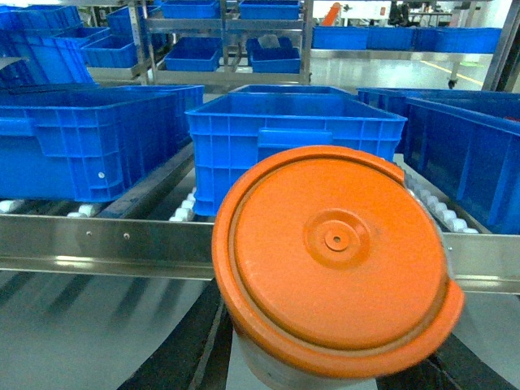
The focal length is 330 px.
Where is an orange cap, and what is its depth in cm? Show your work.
Position in the image: (329, 259)
Opposite edges: (227, 307), (434, 223)
Apparent size = sqrt((434 - 227)^2 + (307 - 223)^2) = 223 px
Actual size: about 4.5 cm
Distance = focal length * actual size / apparent size = 330 * 4.5 / 223 = 6.7 cm
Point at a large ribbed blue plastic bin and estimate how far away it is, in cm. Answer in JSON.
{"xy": [239, 129], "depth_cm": 46.4}
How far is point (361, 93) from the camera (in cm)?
118.9
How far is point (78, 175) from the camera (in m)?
0.546
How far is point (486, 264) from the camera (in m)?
0.472
